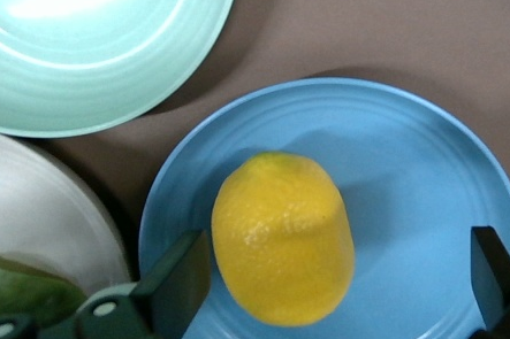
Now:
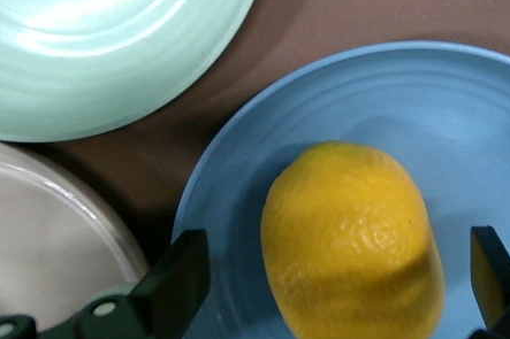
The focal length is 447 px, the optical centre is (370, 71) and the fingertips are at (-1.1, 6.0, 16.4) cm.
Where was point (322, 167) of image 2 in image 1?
[261, 172]
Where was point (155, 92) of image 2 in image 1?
[136, 102]
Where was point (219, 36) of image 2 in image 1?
[191, 57]
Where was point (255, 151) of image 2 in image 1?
[213, 152]
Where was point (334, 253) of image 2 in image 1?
[264, 236]
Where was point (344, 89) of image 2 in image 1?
[287, 108]
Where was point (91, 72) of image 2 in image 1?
[81, 81]
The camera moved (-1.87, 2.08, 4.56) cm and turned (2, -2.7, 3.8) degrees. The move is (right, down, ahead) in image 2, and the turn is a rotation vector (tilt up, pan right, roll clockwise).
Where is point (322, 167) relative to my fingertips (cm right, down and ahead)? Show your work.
In image 1: (261, 172)
Lens distortion: small
With the camera's turn undone = (261, 172) rotated by (-2, 2.7, -3.8) degrees = (290, 194)
Shift in x = 290 - 322 = -32 px
Pixels from centre = 290 - 370 = -80 px
Depth = (focal length · move right - pixels from centre · move ahead) / shift = (447 · (-1.87) - (-80) · 4.56) / (-32) = (-835.89 - (-364.8)) / (-32) = -471.09 / (-32) = 14.7 cm
Right of the camera = (x - centre x) · depth / focal length = (322 - 370) · 14.7 / 447 = -1.6 cm
Down from the camera = (y - centre y) · depth / focal length = (167 - 71) · 14.7 / 447 = 3.2 cm
Offset = (right, down, depth) - fingertips = (-1.6, 3.2, 14.7) - (-1.1, 6.0, 16.4) = (-0.5, -2.8, -1.7) cm
Would closing now pinch that exact spot? no
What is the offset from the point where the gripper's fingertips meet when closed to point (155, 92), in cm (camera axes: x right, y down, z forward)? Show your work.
In image 1: (136, 102)
Lens distortion: small
With the camera's turn undone = (136, 102) rotated by (-2, 2.7, -3.8) degrees = (164, 131)
Shift in y = 131 - 92 = 39 px
Pixels from centre = 131 - 71 = 60 px
Depth = (focal length · move down - pixels from centre · move ahead) / shift = (447 · 2.08 - 60 · 4.56) / 39 = (929.76 - 273.6) / 39 = 656.16 / 39 = 16.8 cm
Right of the camera = (x - centre x) · depth / focal length = (155 - 370) · 16.8 / 447 = -8.1 cm
Down from the camera = (y - centre y) · depth / focal length = (92 - 71) · 16.8 / 447 = 0.8 cm
Offset = (right, down, depth) - fingertips = (-8.1, 0.8, 16.8) - (-1.1, 6.0, 16.4) = (-7.0, -5.2, 0.4) cm
Would closing now pinch that exact spot? no
